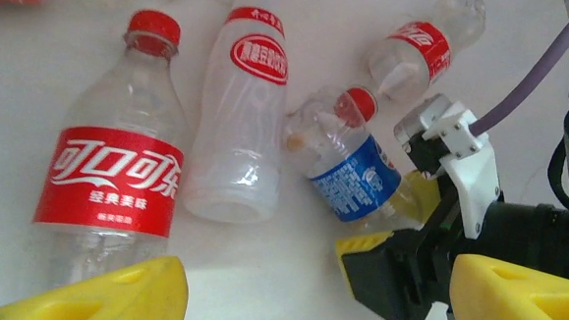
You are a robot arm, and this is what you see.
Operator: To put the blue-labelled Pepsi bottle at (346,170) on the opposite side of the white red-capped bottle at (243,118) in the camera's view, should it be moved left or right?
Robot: left
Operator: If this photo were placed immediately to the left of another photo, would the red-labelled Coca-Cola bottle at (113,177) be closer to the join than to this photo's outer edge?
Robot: no
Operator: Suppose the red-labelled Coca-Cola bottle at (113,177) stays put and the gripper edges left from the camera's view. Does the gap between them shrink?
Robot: yes
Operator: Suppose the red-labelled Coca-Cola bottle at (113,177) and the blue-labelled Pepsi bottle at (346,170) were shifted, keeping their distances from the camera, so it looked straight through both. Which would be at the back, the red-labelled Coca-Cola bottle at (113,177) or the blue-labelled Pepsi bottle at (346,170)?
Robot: the blue-labelled Pepsi bottle
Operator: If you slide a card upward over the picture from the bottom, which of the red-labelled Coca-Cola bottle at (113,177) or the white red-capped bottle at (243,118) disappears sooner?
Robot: the red-labelled Coca-Cola bottle
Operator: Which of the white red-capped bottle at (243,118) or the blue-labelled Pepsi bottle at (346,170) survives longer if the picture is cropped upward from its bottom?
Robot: the white red-capped bottle
